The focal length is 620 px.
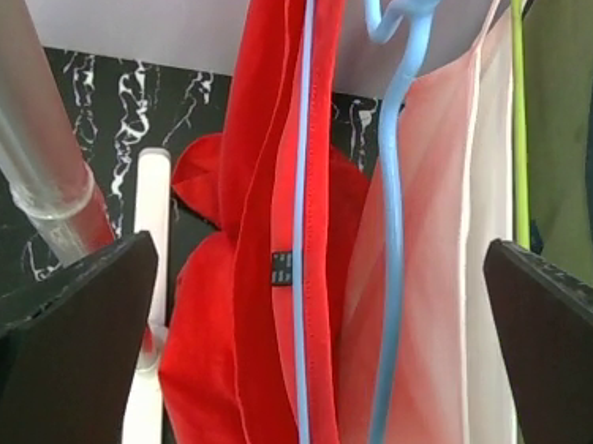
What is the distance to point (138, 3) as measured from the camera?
0.544 m

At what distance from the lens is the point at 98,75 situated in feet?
2.042

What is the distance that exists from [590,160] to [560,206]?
3.0 cm

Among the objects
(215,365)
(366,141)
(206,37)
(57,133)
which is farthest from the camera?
(366,141)

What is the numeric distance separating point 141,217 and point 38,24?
218 mm

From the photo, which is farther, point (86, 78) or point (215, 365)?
point (86, 78)

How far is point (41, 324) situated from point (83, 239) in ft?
0.389

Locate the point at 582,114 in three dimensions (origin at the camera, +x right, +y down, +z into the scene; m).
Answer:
(0.134, -0.050, 0.278)

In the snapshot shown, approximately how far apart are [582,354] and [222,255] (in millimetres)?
426

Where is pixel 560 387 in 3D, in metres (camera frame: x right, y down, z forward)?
(0.046, 0.029, 0.107)

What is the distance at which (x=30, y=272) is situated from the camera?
0.550 meters

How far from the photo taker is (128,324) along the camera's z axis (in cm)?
13.4

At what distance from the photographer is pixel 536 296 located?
118 mm

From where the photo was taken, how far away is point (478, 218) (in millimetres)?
254

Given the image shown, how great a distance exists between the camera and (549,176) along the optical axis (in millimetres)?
302

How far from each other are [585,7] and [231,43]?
379 mm

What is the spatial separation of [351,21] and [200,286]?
267 mm

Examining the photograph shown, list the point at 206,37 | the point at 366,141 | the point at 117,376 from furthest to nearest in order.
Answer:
the point at 366,141 > the point at 206,37 > the point at 117,376

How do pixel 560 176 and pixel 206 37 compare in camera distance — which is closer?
pixel 560 176

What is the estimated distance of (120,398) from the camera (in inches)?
5.13

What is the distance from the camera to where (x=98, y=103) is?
612 mm

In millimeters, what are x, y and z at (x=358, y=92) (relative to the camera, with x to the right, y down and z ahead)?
(67, -140, 652)

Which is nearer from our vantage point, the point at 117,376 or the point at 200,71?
the point at 117,376
